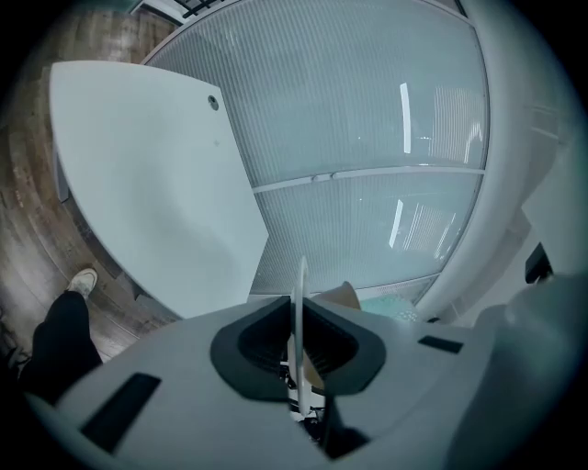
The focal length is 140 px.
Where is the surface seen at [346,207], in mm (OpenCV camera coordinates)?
(316, -152, 797)

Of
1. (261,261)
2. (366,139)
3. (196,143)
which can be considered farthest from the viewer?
(261,261)

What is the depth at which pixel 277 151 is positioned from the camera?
641mm

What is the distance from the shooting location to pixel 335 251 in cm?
100.4

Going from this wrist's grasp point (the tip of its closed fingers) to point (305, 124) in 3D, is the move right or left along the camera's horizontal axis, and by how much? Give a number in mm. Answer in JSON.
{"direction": "right", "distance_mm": 45}

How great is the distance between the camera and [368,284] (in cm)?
124.6

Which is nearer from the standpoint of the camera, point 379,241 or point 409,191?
point 409,191

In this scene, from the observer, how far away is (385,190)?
2.329ft

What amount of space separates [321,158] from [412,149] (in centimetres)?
51.5

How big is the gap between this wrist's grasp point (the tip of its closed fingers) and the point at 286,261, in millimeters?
1009

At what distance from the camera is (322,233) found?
3.011 ft

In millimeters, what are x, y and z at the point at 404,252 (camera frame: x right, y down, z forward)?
(926, 167, 979)

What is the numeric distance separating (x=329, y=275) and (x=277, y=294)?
616mm

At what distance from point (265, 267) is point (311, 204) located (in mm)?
697

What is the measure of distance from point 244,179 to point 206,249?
399 millimetres

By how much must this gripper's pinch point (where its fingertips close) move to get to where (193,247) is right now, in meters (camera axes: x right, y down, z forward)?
(-0.270, -0.016, 0.204)

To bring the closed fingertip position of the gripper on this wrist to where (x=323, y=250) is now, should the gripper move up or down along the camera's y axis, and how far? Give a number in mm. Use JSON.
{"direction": "down", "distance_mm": 73}

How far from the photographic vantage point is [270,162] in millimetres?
673

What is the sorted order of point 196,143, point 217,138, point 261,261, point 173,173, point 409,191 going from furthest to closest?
point 261,261 → point 409,191 → point 217,138 → point 196,143 → point 173,173

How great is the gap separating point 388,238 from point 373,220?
0.220 m

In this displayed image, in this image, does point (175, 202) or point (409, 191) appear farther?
point (409, 191)

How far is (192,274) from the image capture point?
29.7cm

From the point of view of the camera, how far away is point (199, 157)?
342 mm

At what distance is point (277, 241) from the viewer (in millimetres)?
988

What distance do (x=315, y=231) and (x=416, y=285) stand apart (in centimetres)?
148.9

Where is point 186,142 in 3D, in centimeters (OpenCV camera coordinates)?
(-29.9, -25.1, 28.5)

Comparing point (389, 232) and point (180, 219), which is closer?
point (180, 219)
